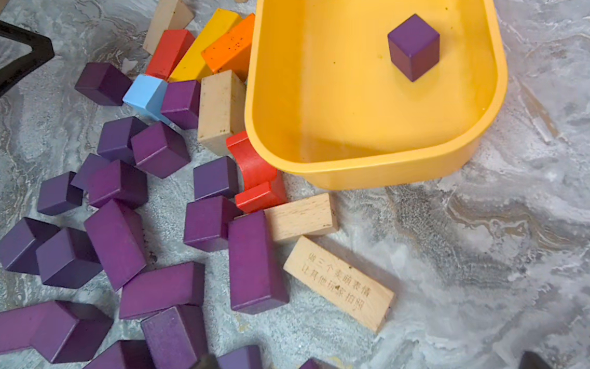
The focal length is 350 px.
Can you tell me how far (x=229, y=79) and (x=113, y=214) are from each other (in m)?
0.135

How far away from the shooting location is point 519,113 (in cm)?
22.8

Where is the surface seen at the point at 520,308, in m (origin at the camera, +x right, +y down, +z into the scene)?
(0.136, 0.069, 0.190)

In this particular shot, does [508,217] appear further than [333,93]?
No

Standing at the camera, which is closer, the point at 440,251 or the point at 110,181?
the point at 440,251

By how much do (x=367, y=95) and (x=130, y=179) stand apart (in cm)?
20.9

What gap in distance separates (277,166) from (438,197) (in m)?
0.113

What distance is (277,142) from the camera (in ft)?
0.830

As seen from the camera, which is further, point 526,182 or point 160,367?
point 160,367

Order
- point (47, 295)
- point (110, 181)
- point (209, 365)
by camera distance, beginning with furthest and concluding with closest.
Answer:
point (47, 295)
point (110, 181)
point (209, 365)

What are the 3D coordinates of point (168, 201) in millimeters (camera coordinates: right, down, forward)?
(-103, 12, 327)

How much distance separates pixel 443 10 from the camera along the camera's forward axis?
280mm

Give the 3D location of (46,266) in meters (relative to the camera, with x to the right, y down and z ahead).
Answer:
(-0.182, 0.057, 0.309)

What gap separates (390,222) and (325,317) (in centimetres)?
7.5

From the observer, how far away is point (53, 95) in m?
0.445

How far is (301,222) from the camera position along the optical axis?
0.830 ft

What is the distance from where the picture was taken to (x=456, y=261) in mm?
214

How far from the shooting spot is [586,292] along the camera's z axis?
0.585 feet

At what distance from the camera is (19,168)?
1.368 feet

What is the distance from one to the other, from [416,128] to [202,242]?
0.572ft

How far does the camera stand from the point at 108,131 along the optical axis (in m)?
0.341

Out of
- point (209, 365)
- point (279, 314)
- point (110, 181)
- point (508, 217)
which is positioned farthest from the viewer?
point (110, 181)

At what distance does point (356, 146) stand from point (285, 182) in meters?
0.063
